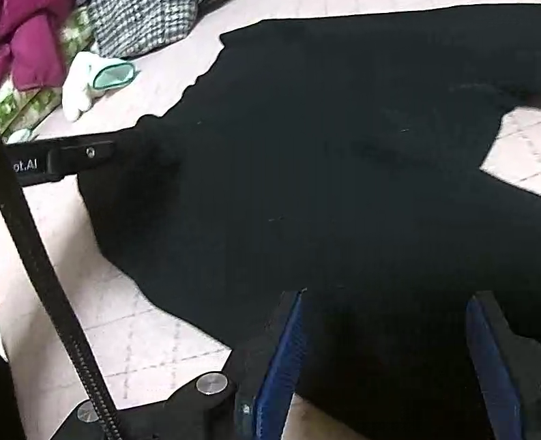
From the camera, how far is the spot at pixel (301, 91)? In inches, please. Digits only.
11.3
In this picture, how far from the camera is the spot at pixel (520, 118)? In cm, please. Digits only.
20.2
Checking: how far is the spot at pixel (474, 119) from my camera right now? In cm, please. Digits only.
20.7
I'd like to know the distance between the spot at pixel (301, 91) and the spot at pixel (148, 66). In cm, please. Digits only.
33.3
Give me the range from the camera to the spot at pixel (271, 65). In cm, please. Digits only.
33.5
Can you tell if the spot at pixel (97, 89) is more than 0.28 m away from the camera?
yes
